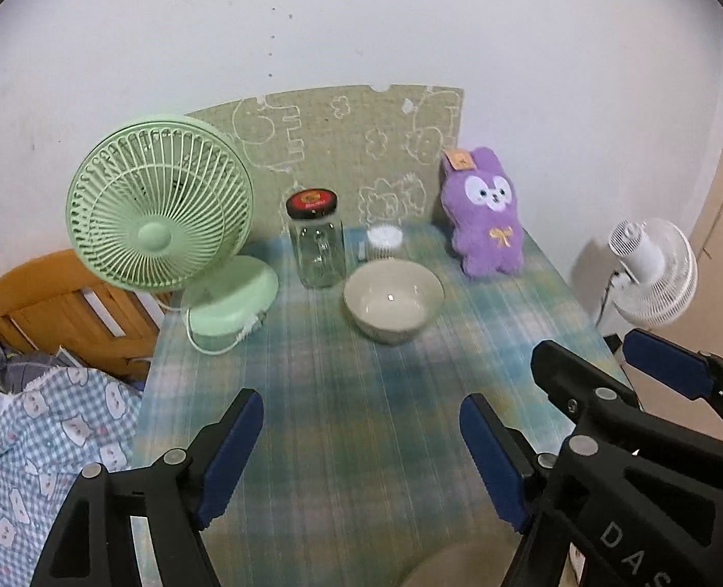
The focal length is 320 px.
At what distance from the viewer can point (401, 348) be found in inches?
16.08

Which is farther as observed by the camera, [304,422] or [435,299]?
[435,299]

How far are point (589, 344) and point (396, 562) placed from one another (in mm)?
405

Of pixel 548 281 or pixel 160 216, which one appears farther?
pixel 548 281

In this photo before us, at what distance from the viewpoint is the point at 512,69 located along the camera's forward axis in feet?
1.27

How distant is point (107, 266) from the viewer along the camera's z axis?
0.883 feet

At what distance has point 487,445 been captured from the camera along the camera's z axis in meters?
0.08

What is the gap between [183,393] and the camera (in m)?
0.36

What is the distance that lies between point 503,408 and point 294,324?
0.30m

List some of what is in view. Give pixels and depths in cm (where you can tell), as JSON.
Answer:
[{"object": "cream patterned bowl", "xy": [393, 305], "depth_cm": 42.6}, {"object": "purple plush rabbit", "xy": [487, 213], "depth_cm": 45.9}, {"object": "wooden chair", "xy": [62, 305]}, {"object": "white fan", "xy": [649, 269]}, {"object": "green desk fan", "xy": [160, 218], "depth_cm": 25.0}, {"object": "black lid", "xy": [312, 204], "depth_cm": 41.0}]

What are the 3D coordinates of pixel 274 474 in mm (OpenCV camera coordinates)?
(-94, 194, 292)

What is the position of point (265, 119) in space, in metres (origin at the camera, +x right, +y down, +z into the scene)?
(-0.146, -0.268, 0.418)

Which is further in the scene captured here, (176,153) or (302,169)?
(302,169)

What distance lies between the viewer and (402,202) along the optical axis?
1.848 ft

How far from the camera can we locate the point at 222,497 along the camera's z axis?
0.07 meters

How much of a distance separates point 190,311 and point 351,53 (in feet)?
1.51

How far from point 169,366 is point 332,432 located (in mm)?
260

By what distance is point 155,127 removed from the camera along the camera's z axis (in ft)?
0.68
